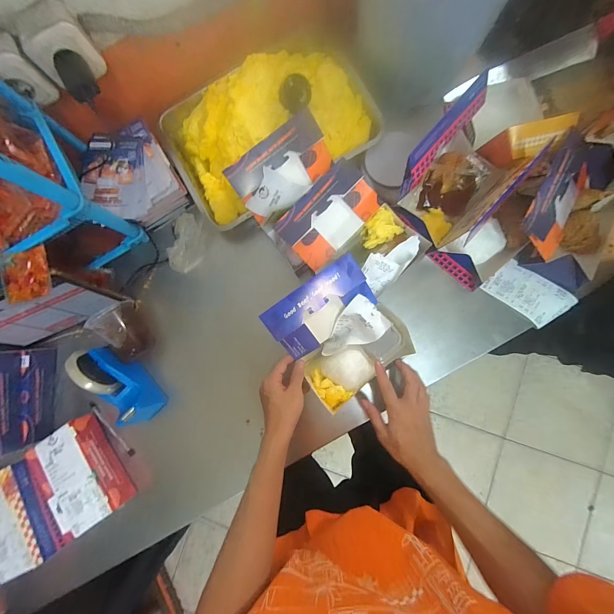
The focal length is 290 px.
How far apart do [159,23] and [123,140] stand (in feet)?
0.624

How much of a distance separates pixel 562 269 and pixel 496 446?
1070 millimetres

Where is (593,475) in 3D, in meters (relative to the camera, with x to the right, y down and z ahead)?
(1.221, 0.718, 1.247)

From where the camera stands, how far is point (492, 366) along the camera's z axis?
4.070 ft

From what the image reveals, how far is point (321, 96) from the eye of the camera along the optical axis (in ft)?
1.830

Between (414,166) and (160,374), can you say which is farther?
(160,374)

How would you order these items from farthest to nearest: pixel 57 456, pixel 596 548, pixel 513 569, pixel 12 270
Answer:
pixel 596 548 > pixel 57 456 > pixel 12 270 > pixel 513 569

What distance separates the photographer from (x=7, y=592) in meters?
0.523

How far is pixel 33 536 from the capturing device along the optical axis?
0.502 metres

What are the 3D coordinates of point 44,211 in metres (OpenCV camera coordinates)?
(-0.403, -0.146, 0.448)

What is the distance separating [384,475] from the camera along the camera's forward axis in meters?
0.805

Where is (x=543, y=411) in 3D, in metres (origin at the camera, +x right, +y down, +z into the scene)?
(1.018, 0.448, 1.257)

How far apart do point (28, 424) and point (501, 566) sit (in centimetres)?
76.9

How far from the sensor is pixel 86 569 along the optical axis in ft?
1.822

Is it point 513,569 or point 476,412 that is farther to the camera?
point 476,412

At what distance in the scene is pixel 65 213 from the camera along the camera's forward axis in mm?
423

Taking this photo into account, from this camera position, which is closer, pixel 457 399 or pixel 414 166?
pixel 414 166

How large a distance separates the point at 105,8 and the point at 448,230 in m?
0.644

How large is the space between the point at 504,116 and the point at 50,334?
97.4 centimetres

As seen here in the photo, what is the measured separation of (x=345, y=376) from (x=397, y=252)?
22.9cm

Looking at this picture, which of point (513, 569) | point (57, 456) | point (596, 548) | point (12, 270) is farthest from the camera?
point (596, 548)

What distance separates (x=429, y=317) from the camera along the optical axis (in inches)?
21.34

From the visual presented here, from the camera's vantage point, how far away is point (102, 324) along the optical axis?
1.725 feet
